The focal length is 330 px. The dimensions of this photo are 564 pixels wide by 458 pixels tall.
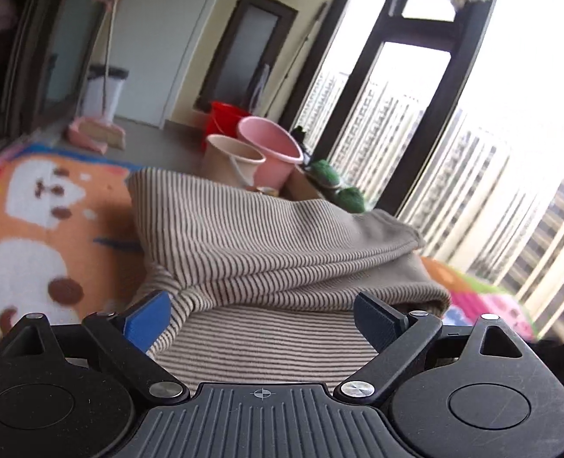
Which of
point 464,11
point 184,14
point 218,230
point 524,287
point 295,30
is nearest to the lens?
point 218,230

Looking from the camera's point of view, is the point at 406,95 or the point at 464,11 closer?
the point at 464,11

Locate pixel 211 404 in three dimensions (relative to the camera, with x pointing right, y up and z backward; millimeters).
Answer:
(-13, -35, -56)

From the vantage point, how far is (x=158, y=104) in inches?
81.20

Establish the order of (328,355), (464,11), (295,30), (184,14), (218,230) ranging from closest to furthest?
(328,355), (218,230), (464,11), (184,14), (295,30)

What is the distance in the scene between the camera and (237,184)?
145.8cm

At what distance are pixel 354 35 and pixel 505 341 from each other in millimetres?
2275

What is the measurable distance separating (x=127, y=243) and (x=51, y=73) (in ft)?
6.18

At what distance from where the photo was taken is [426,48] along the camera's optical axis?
1277 mm

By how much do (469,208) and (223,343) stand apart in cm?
114.9

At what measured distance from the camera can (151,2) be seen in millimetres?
1643

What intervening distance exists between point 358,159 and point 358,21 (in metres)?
1.07

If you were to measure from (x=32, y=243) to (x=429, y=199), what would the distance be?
1283 mm

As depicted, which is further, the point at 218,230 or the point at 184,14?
the point at 184,14

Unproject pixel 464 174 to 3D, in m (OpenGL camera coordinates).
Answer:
(0.691, 0.196, -1.082)

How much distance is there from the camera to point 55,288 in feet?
0.50

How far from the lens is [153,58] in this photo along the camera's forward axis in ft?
6.15

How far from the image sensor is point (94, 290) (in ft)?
0.56

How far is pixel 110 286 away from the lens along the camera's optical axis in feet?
0.59

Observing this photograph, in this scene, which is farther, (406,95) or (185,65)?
(185,65)

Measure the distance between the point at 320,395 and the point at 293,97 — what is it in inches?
96.73

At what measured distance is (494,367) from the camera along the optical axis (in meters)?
0.06

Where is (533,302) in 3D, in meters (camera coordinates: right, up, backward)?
(0.810, -0.243, -0.794)
